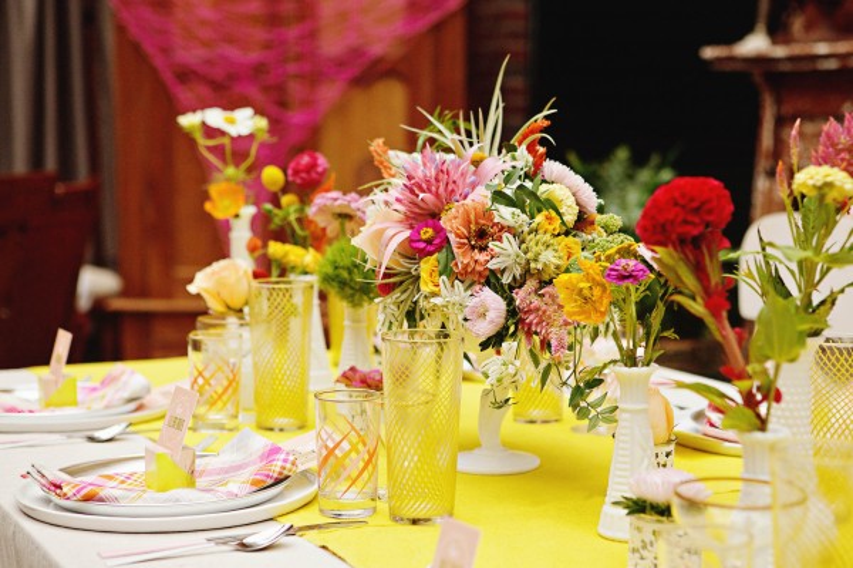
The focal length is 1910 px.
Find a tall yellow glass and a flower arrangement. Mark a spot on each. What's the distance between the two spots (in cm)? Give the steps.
Tall yellow glass: pixel (421, 422), depth ≈ 165.3 cm
Flower arrangement: pixel (492, 246), depth ≈ 176.6 cm
Gap across the image ≈ 16.7 cm
Depth gap = 176.6 - 165.3 = 11.3 cm
Total distance = √(gap across the image² + depth gap²) = √(16.7² + 11.3²) = 20.2 cm
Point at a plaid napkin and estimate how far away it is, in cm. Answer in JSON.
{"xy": [211, 477], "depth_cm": 174.8}
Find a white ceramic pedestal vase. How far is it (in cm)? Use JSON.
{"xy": [627, 447], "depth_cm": 163.4}
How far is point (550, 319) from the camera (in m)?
1.741
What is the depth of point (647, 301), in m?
1.673
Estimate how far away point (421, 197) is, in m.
1.842
